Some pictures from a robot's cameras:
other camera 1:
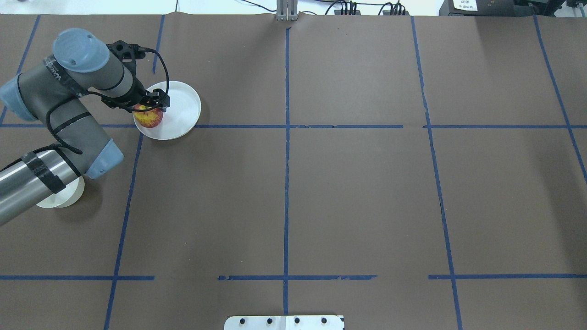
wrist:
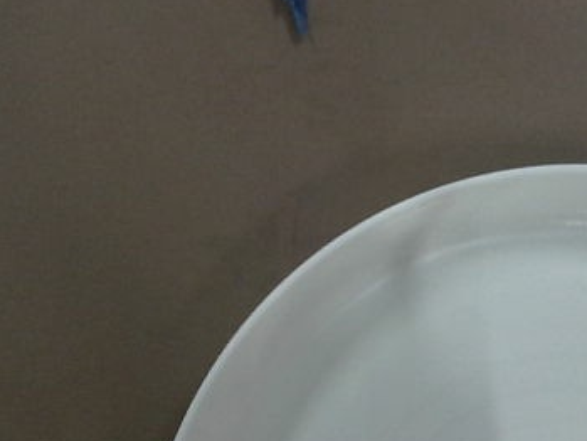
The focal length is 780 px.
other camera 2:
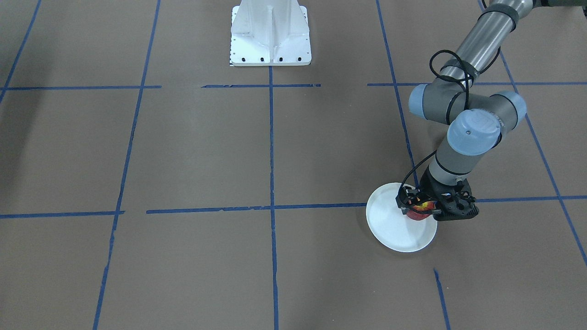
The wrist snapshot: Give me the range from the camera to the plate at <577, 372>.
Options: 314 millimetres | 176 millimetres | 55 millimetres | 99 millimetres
176 millimetres
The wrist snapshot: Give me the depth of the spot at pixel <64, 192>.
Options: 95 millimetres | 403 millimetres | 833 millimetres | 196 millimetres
196 millimetres
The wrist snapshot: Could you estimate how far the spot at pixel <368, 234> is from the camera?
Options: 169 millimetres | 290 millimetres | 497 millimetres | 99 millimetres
169 millimetres
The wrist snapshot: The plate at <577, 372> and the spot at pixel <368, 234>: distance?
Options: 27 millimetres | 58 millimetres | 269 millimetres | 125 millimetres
58 millimetres
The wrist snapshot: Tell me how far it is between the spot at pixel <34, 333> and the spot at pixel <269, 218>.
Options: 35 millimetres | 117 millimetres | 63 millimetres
63 millimetres
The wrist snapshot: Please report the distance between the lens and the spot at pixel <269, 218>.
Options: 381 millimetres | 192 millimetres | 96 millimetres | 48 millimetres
192 millimetres
